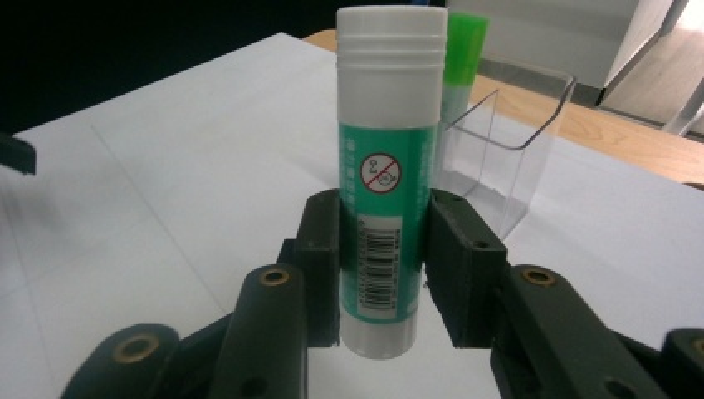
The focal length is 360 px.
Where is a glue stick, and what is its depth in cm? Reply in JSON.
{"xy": [389, 35], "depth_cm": 7.3}
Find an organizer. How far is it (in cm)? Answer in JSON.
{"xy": [477, 178], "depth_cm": 20.4}
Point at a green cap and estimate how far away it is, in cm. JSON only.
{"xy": [467, 27], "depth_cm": 21.3}
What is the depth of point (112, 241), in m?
0.275
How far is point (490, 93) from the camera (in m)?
0.231
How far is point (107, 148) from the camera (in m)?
0.368
